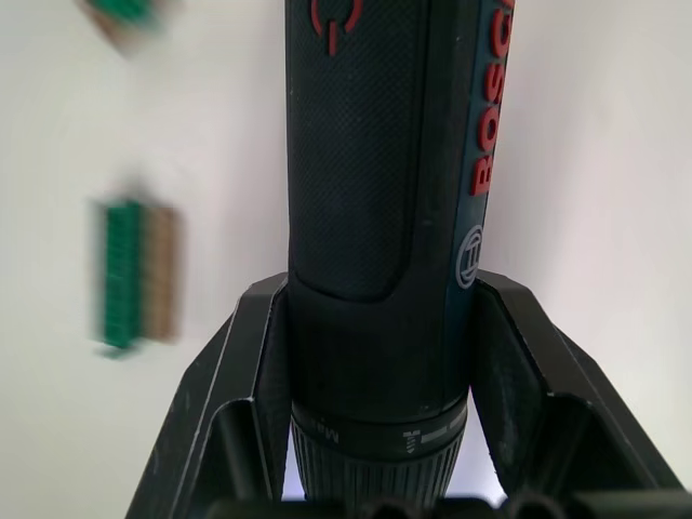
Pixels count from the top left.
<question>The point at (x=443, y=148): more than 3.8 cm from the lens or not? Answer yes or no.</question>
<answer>Yes</answer>
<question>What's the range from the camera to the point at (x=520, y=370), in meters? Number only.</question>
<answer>0.065</answer>
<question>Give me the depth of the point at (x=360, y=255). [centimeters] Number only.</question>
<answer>6.9</answer>
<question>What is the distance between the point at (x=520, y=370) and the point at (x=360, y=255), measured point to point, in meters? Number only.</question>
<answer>0.030</answer>
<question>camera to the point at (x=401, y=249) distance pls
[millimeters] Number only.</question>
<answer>67</answer>
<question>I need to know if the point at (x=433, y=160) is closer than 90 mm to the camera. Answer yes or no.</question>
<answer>Yes</answer>
